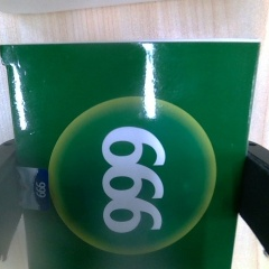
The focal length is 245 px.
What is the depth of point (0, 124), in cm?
15.4
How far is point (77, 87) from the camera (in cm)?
7.2
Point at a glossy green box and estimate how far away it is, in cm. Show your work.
Position in the image: (131, 112)
Edges: (18, 155), (244, 154)
Size in pixels = √((244 - 18)² + (155 - 154)²) = 226 px
Physical size ≈ 7.2 cm
Distance = focal length × physical size / size in pixels = 245 × 7.2 / 226 = 7.8 cm
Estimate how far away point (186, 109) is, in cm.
7.2
